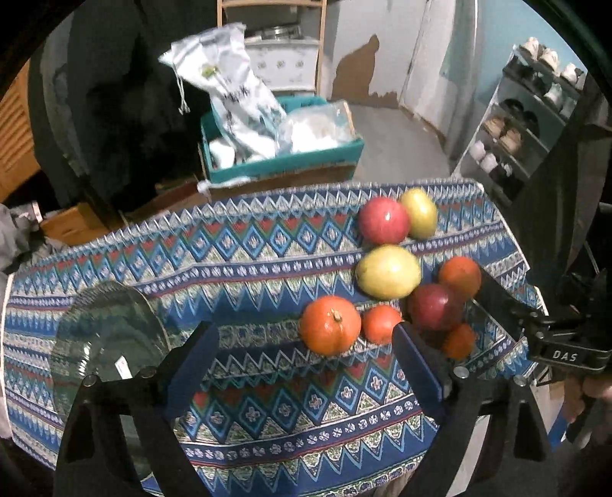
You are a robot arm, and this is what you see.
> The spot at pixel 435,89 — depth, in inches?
Approx. 44.8 inches.
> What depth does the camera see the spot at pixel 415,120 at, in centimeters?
Approx. 141.5 centimeters.
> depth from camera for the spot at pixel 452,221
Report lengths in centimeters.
Approx. 37.3 centimeters.
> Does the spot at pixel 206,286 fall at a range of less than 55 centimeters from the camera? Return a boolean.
True
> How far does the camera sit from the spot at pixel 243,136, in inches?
Approx. 17.7 inches.
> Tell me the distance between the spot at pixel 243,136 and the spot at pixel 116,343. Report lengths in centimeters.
Approx. 45.7 centimeters.
